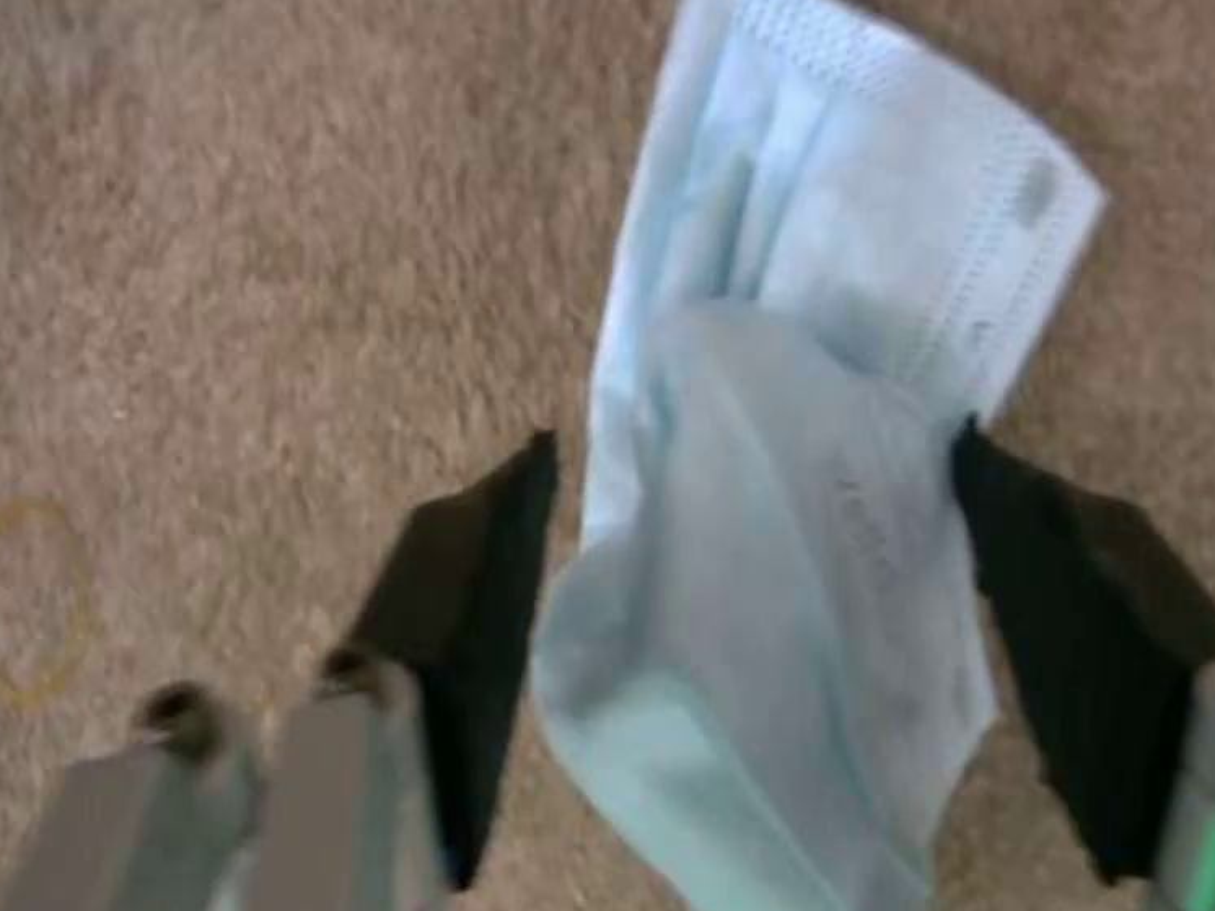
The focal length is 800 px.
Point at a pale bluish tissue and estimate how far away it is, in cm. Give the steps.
Position in the image: (821, 400)
Opposite edges: (588, 431), (959, 510)
Size in pixels = √((959 − 588)² + (510 − 431)²) = 379 px
True size ≈ 6.1 cm
Distance = focal length × true size / size in pixels = 800 × 6.1 / 379 = 12.9 cm
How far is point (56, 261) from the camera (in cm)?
18.9
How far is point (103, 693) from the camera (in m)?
0.196
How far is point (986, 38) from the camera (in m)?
0.130
